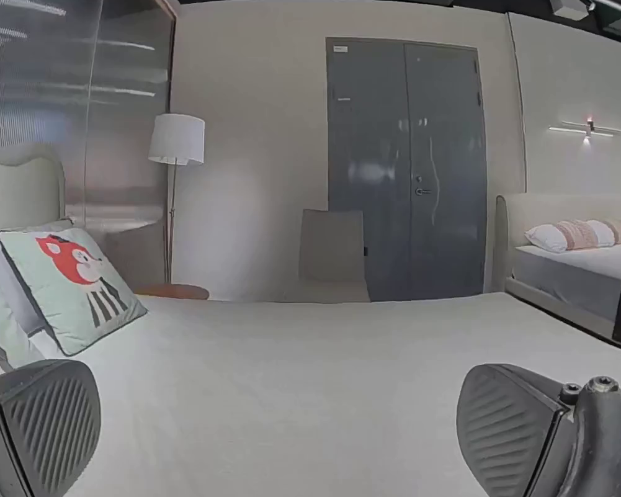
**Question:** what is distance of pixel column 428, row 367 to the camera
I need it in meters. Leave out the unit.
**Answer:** 0.831

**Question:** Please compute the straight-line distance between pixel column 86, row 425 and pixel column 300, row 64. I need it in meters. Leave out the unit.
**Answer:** 3.128

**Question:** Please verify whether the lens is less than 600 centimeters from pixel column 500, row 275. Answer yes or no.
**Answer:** Yes

